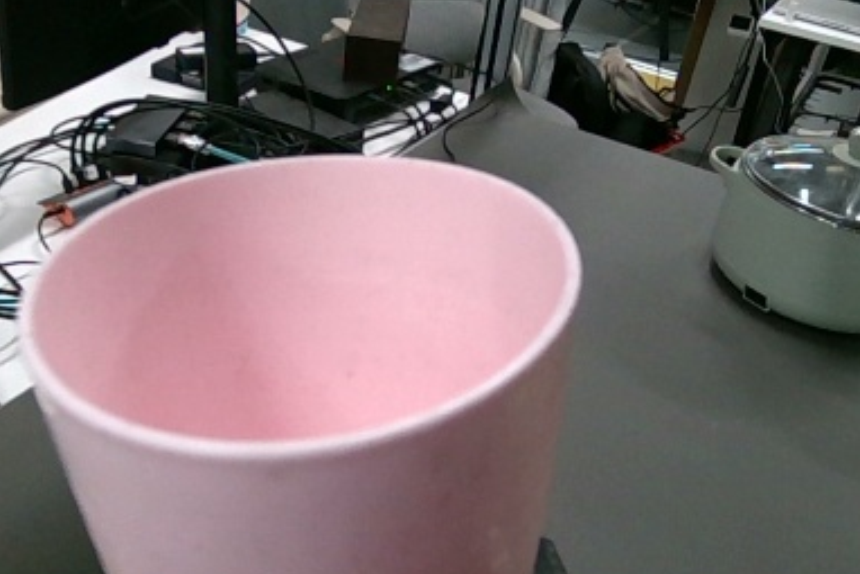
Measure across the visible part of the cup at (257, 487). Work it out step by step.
Real span ~ 5.5 cm
Edges: (73, 487), (548, 487)
Span in the image = 548 - 73 = 475 px
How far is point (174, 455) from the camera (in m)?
0.081
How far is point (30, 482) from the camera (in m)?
0.659
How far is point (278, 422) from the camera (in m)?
0.154
